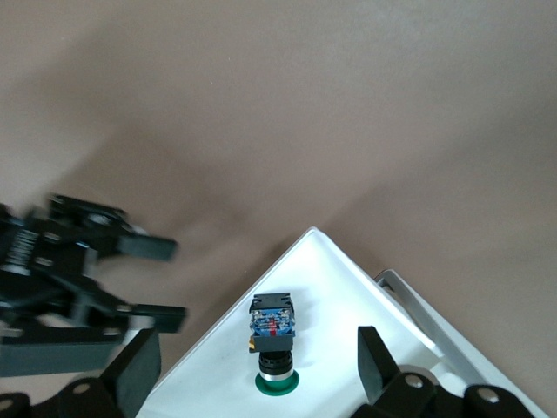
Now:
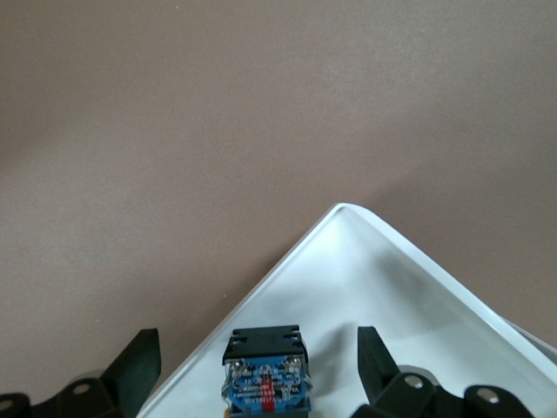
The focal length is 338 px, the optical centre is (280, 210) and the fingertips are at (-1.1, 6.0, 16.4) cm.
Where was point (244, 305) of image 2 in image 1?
[258, 284]
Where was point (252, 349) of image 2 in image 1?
[264, 305]
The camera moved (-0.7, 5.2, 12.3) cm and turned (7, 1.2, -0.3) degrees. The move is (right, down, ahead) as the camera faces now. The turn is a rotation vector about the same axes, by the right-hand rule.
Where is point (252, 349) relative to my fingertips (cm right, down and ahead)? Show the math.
Match in image 1: (264, 305)
Lens distortion: small
Corrected for the turn = (264, 305) rotated by (-7, -1.2, 0.3) degrees = (255, 351)
Disparity in x = 255 - 252 = 3 px, too small to triangulate
Depth by eye ≈ 14.3 cm
Right of the camera = (x - centre x) × depth / focal length = (252 - 280) × 14.3 / 338 = -1.2 cm
Down from the camera = (y - centre y) × depth / focal length = (349 - 210) × 14.3 / 338 = 5.9 cm
From the fingertips = (right, down, depth) - fingertips = (-1.2, 5.9, 14.3) - (-1.1, 6.0, 16.4) = (-0.1, -0.1, -2.1) cm
If I closed now, would that point be between the fingertips? yes
